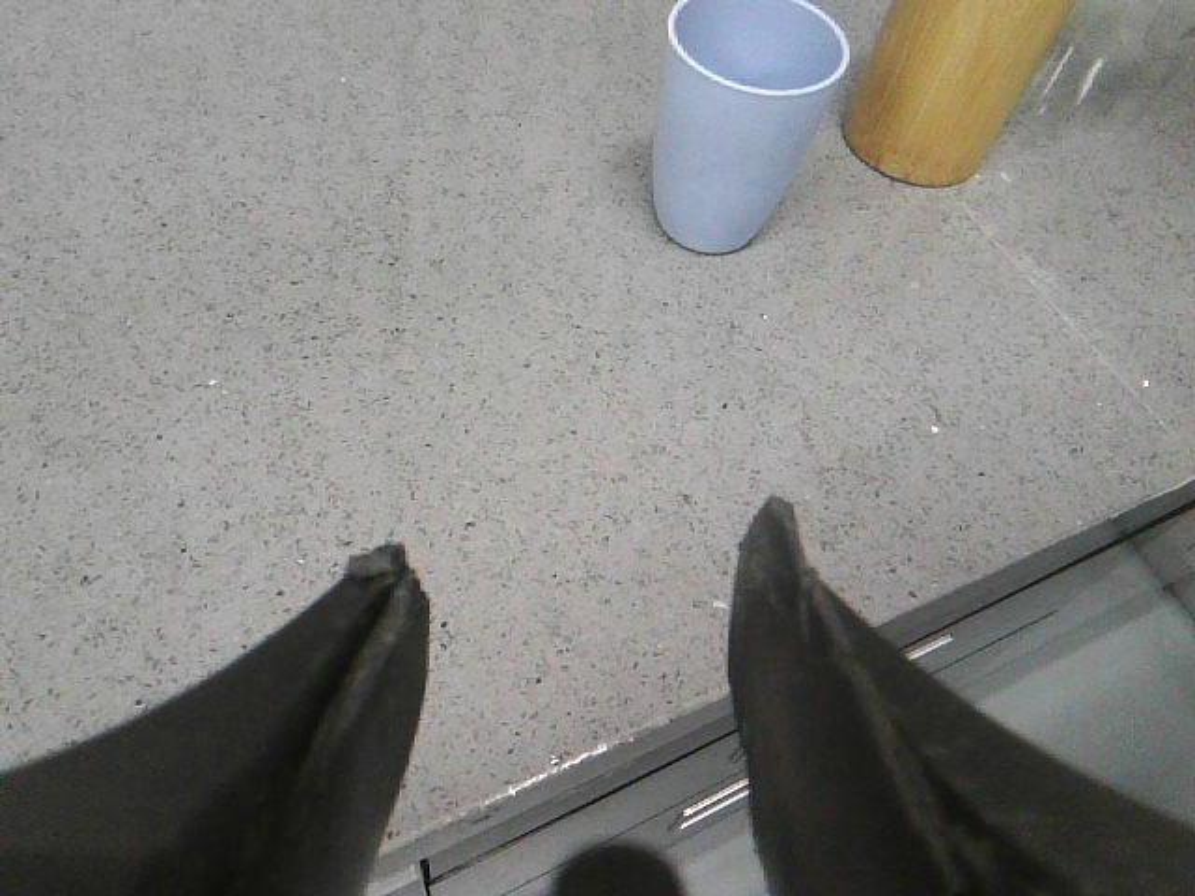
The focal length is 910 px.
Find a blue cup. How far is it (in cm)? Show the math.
Pixel: (753, 70)
Endpoints: (657, 114), (812, 134)
Size in pixels = sqrt((812 - 657)^2 + (134 - 114)^2) = 156 px
Real size: about 6.9 cm
Distance from the camera = focal length * real size / size in pixels = 910 * 6.9 / 156 = 40.2 cm
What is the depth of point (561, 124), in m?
0.506
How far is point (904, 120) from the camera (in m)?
0.485
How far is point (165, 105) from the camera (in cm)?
47.9
